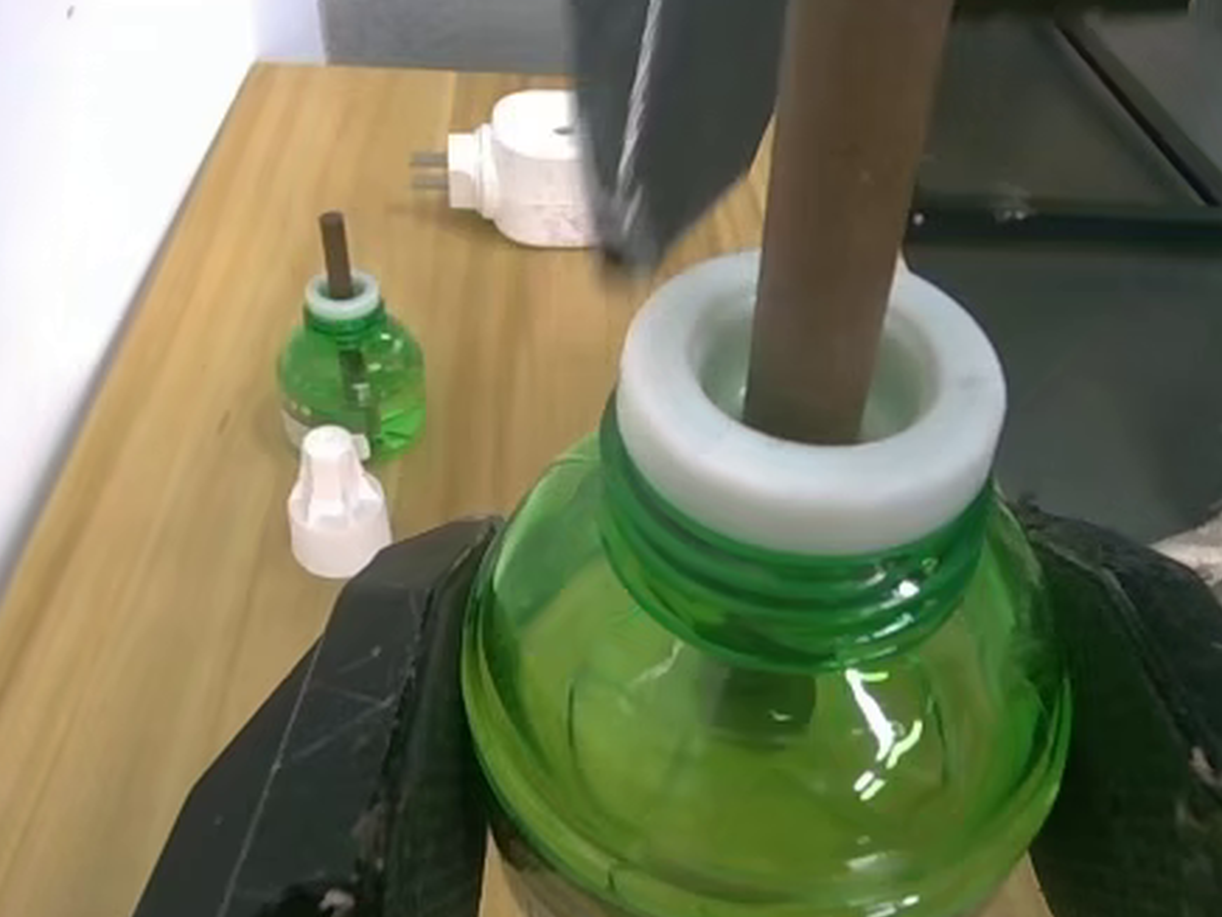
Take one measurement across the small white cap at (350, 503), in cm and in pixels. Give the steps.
Physical size ≈ 2.4 cm
Edge pixels: (290, 503), (385, 503)
Size in pixels = 385 - 290 = 95 px
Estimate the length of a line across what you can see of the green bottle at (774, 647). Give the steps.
Physical size ≈ 4.0 cm
Edge pixels: (468, 713), (1041, 590)
Size in pixels = sqrt((1041 - 468)^2 + (713 - 590)^2) = 586 px
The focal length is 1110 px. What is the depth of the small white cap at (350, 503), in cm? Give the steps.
Depth = focal length * physical size / size in pixels = 1110 * 2.4 / 95 = 28.0 cm
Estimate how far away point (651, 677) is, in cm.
6.8
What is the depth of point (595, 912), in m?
0.07
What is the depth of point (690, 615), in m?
0.07
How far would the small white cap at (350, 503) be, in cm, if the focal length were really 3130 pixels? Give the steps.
Depth = focal length * physical size / size in pixels = 3130 * 2.4 / 95 = 79.1 cm
